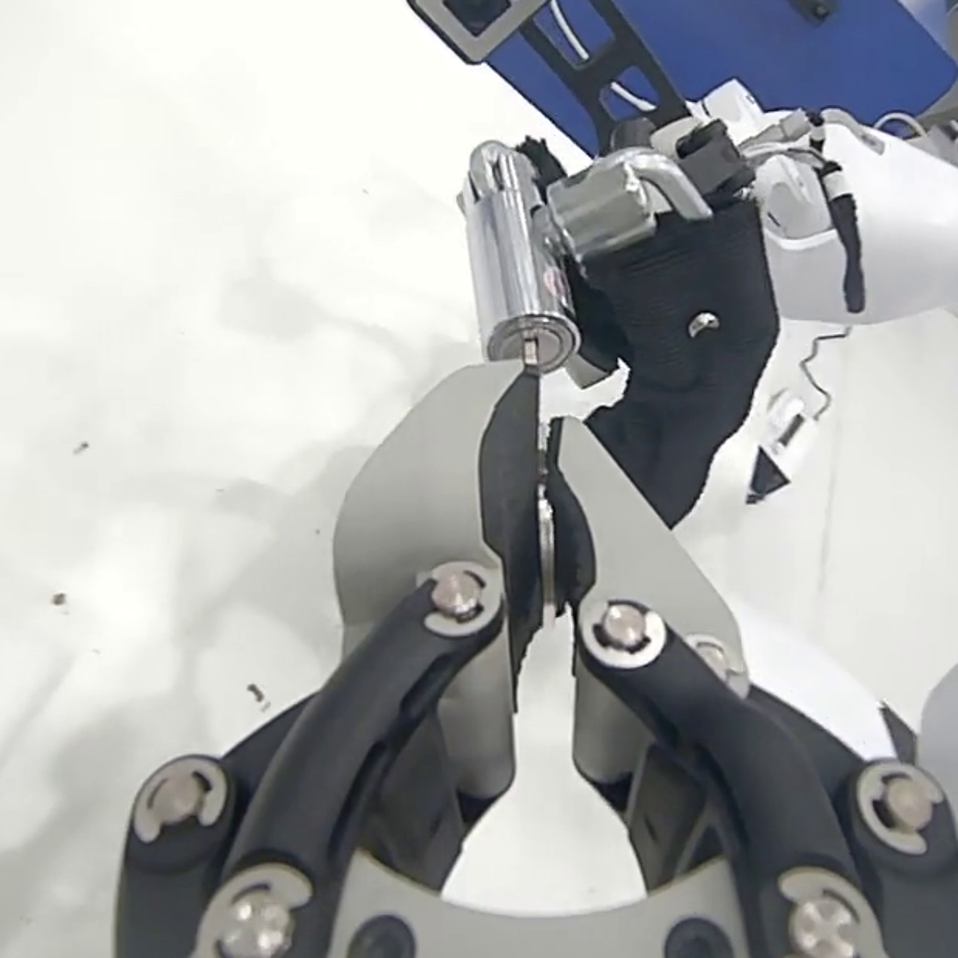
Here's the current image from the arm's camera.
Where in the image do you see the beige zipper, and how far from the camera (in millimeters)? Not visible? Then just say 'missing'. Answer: missing
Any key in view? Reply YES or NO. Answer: YES.
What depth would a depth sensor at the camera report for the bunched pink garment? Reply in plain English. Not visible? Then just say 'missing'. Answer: missing
